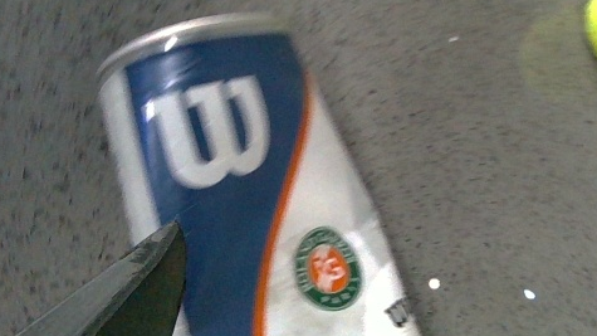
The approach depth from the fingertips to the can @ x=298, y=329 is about 3 cm.
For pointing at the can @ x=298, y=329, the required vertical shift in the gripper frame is down.
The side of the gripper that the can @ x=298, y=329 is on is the left.
